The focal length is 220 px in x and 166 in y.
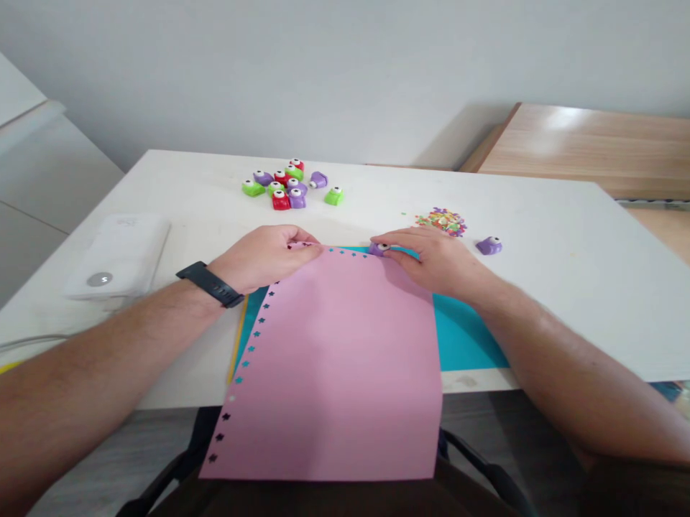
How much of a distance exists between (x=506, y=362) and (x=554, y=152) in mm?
1059

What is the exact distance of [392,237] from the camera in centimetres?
27.8

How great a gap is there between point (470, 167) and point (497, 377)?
0.93 metres

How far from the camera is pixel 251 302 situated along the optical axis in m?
0.27

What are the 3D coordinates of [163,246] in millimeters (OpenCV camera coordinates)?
(-241, -22, 294)

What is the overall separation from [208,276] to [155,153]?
0.42 m

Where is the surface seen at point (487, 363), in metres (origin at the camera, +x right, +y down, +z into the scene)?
(0.164, 0.160, 0.262)

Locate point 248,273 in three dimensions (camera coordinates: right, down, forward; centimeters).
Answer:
(-8.6, 1.8, 19.9)

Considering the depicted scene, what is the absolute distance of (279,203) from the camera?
35.4 cm

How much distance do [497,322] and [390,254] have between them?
15.0cm

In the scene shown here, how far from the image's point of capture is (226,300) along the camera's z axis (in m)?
0.20

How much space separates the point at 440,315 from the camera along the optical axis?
28.9 centimetres

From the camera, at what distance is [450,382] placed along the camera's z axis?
24.5cm

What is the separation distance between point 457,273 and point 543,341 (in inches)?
4.21

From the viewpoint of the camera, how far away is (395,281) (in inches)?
12.35

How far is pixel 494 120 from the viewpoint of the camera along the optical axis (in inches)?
27.87

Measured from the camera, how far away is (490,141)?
0.76 meters
